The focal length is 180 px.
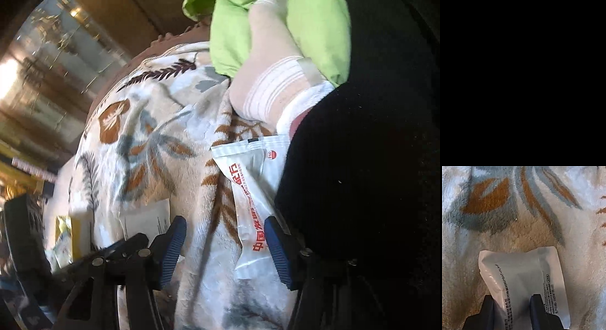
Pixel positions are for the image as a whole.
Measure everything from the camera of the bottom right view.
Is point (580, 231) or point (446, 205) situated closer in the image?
point (446, 205)

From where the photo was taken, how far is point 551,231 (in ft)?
0.512

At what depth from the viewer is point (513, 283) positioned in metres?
0.114

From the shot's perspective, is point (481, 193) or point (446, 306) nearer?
point (446, 306)

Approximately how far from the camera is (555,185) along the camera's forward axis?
0.174 meters

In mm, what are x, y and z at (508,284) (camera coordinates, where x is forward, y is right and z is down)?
(112, -9, 23)

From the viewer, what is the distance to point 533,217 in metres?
0.152

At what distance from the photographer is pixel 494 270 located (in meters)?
0.111

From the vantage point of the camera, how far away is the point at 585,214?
0.595 ft

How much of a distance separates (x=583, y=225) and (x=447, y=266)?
0.431 ft

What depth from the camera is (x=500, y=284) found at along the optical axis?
0.356ft

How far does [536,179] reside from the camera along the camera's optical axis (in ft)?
0.543

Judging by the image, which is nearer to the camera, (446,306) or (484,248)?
(446,306)

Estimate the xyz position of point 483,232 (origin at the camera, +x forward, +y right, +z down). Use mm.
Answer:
(130, -29, -11)

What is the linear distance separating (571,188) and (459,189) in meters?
0.117

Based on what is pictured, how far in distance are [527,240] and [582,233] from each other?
2.41 inches

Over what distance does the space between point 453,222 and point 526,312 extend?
7.8cm
